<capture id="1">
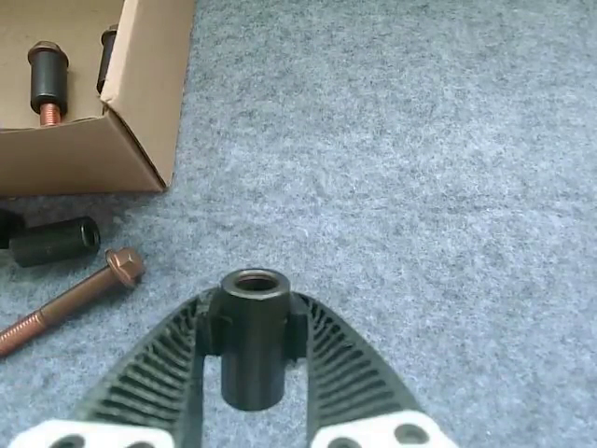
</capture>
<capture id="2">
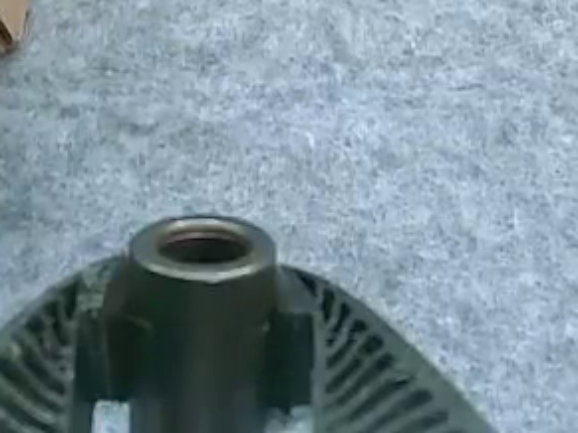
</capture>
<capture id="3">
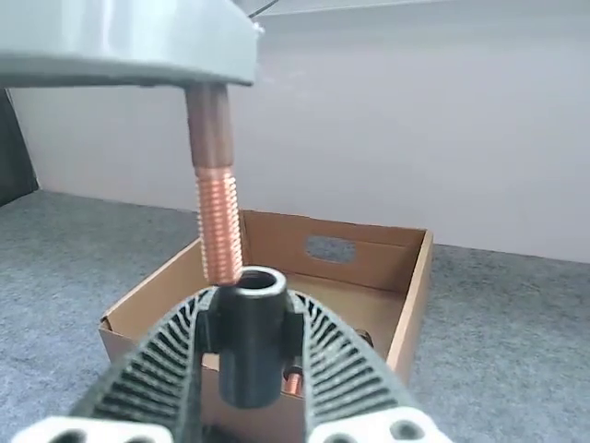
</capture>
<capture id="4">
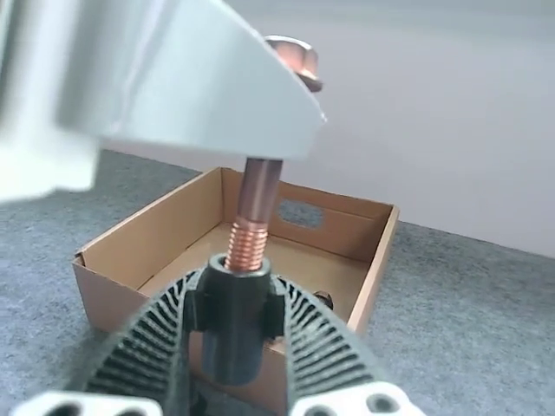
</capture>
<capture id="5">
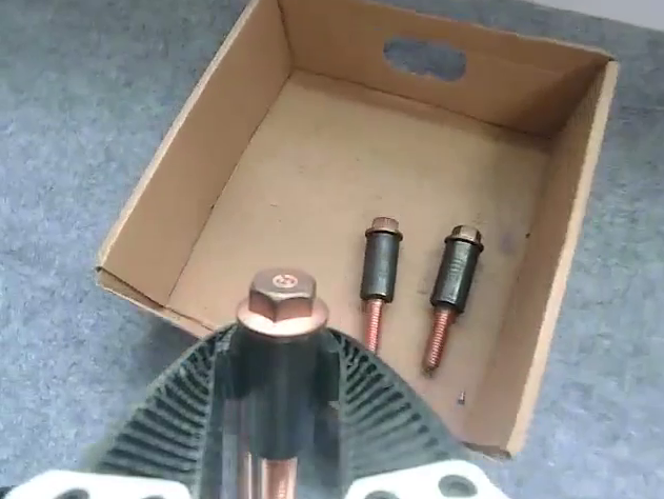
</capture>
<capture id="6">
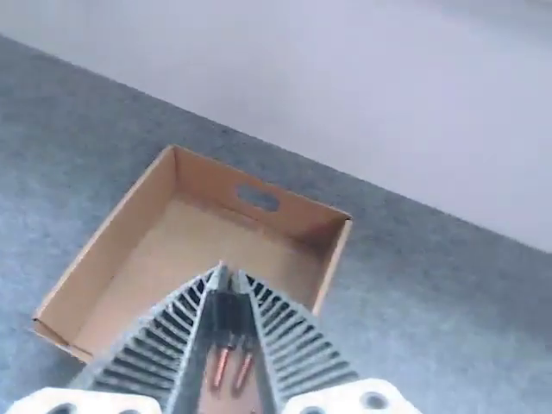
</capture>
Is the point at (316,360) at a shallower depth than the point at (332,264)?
Yes.
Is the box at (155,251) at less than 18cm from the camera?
No.
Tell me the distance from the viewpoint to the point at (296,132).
About 45.2cm.
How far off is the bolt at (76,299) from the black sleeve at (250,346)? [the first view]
About 12.4cm.
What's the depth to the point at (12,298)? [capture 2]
About 19.5cm.
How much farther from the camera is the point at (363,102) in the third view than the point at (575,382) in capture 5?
18.0cm.
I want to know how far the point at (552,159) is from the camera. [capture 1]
About 21.7cm.
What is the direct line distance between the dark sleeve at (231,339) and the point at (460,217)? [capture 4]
About 38.1cm.
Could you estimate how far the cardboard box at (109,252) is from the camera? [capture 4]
About 28.4cm.
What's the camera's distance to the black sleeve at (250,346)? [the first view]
About 10.6cm.
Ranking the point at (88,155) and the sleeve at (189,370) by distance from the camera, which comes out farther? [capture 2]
The point at (88,155).
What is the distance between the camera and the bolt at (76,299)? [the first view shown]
About 19.3cm.
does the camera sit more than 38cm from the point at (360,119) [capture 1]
No.
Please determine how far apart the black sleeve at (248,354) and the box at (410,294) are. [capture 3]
About 17.6cm.
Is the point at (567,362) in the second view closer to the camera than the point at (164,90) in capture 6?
Yes.
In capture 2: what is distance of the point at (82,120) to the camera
About 20.8cm.
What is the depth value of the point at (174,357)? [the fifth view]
About 26.9cm.
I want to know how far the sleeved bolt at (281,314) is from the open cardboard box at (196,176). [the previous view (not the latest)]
About 17.8cm.
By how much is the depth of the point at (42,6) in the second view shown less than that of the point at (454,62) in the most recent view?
9.5cm.
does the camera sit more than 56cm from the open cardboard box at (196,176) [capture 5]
No.
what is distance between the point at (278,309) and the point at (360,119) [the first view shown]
About 15.8cm.
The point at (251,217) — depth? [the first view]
About 22.1cm.
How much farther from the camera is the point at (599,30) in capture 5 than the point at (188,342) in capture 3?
21.9cm.
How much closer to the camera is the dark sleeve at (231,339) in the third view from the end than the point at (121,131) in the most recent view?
36.5cm.
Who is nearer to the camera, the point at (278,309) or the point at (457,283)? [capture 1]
The point at (278,309).
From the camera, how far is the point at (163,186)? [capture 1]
About 21.8cm.
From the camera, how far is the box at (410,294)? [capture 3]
About 26.4cm.
